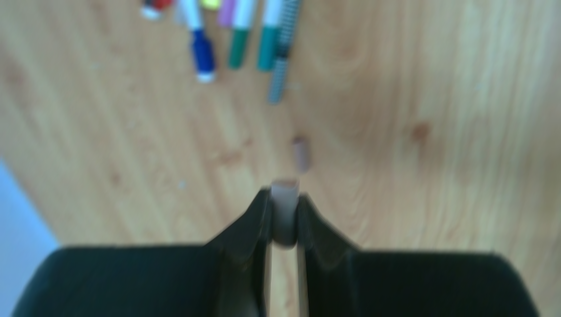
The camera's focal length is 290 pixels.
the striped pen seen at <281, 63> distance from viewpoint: 8.1 inches
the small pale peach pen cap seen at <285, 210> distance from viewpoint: 4.8 inches
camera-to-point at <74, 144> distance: 13.9 inches
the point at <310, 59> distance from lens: 8.1 inches
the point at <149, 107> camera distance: 11.0 inches
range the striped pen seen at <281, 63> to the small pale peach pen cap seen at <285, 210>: 4.9 inches
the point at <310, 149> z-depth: 9.5 inches
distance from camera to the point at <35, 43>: 11.5 inches
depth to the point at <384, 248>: 10.5 inches
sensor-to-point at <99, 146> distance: 13.3 inches
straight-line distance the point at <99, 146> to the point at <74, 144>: 1.7 inches
